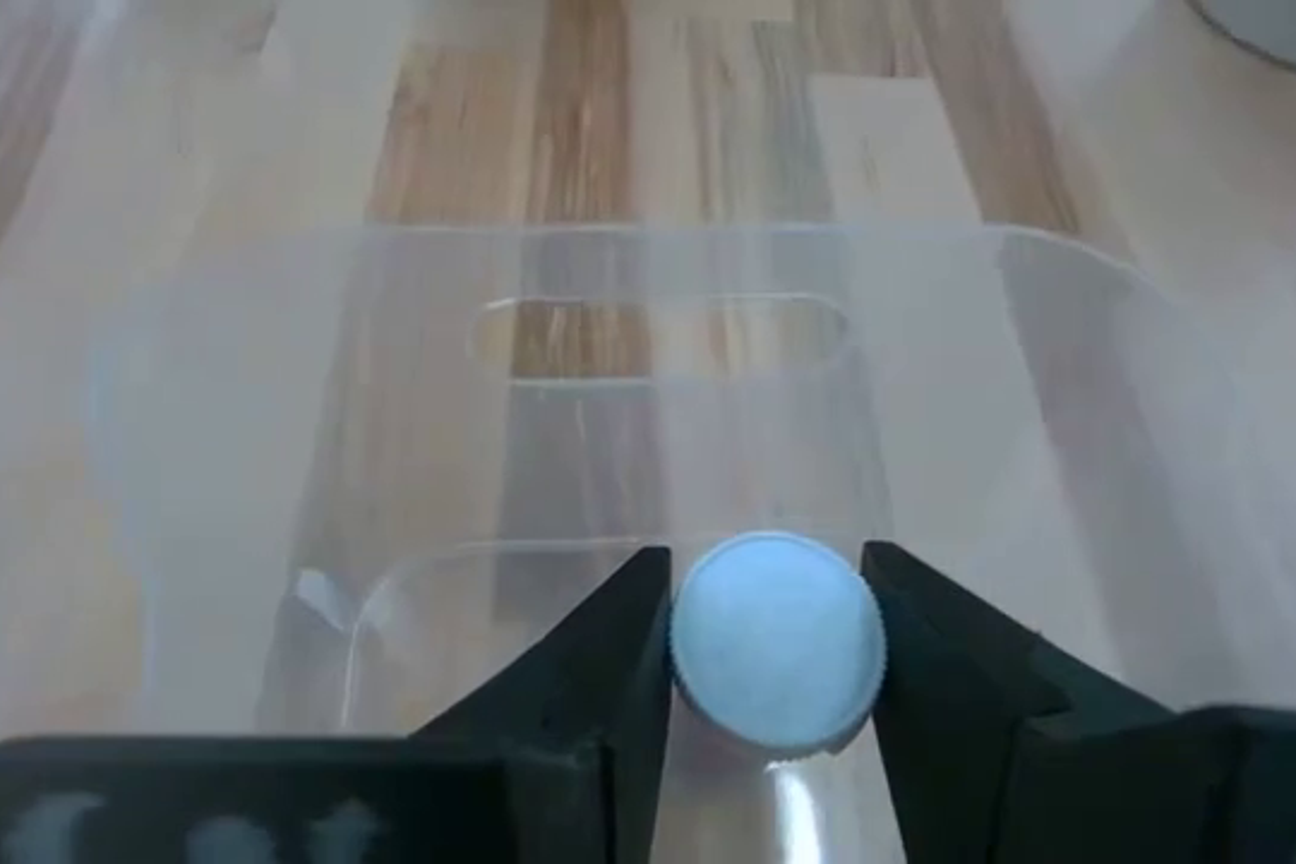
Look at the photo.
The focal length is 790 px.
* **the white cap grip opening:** 2.5 centimeters
